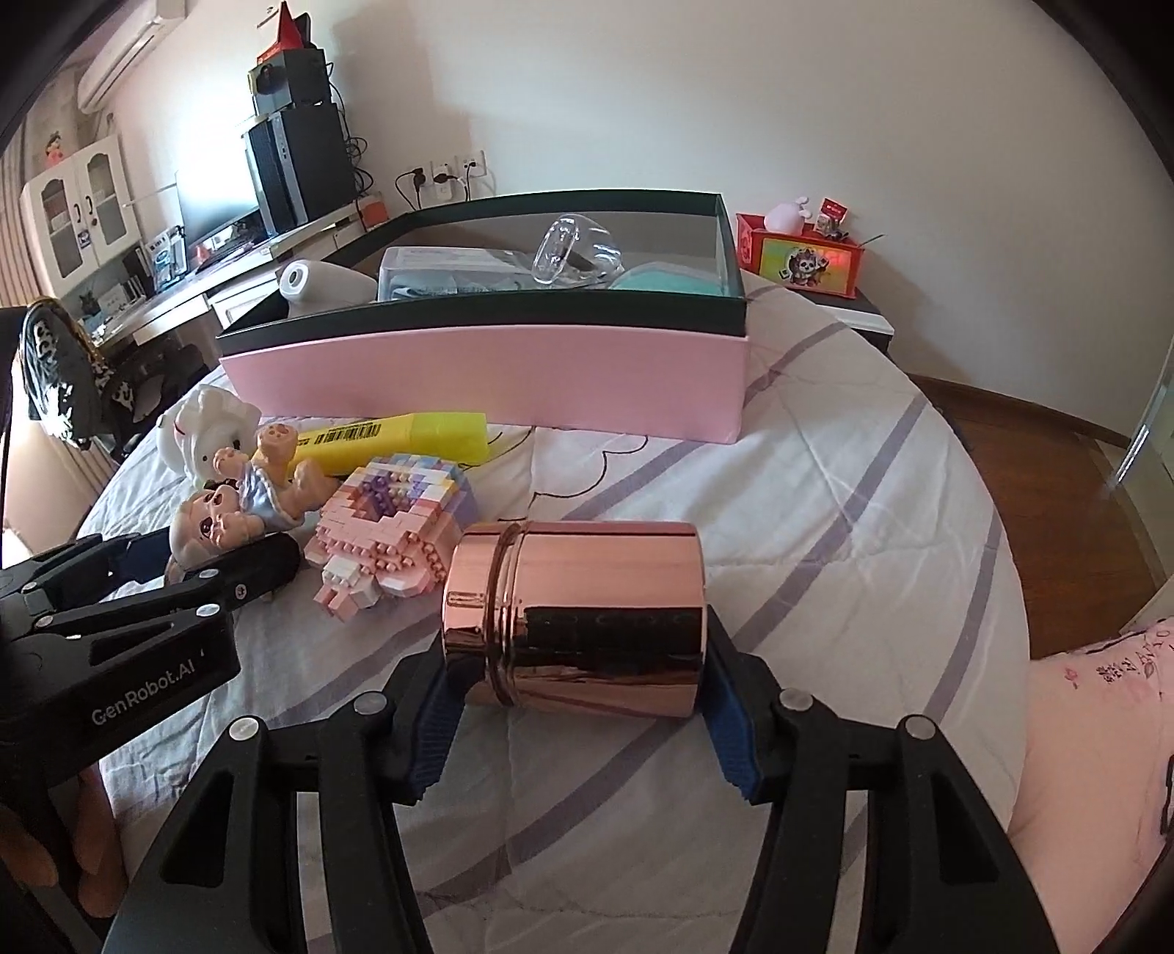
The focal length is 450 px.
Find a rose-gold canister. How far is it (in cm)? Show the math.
Location: (564, 617)
Edge pixels: (442, 616), (705, 620)
Size in the image = sqrt((705 - 442)^2 + (620 - 616)^2) = 263 px
Actual size: about 5.4 cm
Depth = focal length * actual size / size in the image = 450 * 5.4 / 263 = 9.2 cm
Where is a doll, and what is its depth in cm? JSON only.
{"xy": [258, 501], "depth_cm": 13.2}
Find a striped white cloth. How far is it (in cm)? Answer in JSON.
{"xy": [858, 558], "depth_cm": 12.5}
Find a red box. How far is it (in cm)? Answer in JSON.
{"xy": [808, 263], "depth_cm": 95.8}
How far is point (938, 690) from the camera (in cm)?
9.1
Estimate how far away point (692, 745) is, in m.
0.096
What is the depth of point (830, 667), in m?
0.104
